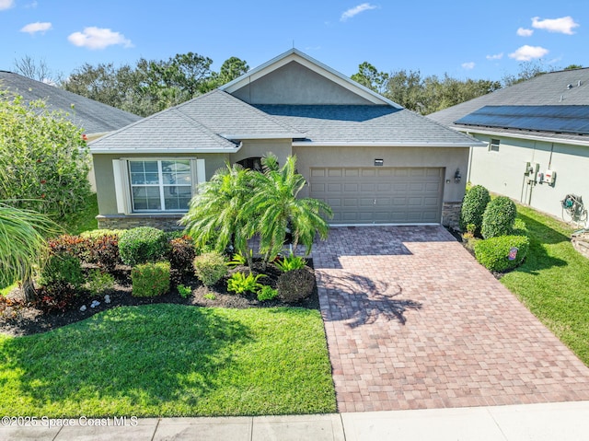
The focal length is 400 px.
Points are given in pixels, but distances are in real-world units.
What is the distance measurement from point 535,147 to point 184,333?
15450mm

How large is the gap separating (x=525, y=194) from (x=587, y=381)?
1199 cm

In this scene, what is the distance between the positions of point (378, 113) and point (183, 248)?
31.8 ft

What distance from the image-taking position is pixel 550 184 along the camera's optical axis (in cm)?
1540

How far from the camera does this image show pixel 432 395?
6434mm

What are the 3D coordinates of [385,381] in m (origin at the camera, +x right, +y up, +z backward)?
(1.52, -2.71, -6.76)

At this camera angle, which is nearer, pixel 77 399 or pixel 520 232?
pixel 77 399

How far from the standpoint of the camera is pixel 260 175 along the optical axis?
9828 millimetres

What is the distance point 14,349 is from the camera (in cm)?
744

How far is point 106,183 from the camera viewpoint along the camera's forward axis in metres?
12.7

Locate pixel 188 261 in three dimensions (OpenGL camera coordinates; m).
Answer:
(-2.78, -1.06, -10.52)

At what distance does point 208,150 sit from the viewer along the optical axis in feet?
39.4

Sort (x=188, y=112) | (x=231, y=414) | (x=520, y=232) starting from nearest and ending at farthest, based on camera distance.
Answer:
(x=231, y=414) < (x=520, y=232) < (x=188, y=112)

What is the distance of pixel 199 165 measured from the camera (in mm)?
12477

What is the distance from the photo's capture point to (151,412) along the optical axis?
5945 mm

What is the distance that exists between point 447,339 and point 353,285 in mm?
2818

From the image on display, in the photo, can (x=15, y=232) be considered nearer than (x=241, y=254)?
Yes

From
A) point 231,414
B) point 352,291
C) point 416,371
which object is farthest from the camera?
point 352,291

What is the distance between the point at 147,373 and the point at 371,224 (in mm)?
10183

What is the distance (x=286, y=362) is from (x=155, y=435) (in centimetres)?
236

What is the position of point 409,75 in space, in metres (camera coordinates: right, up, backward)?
(14.06, 17.72, -49.31)

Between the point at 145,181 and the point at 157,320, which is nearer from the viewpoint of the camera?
the point at 157,320

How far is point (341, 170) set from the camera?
575 inches
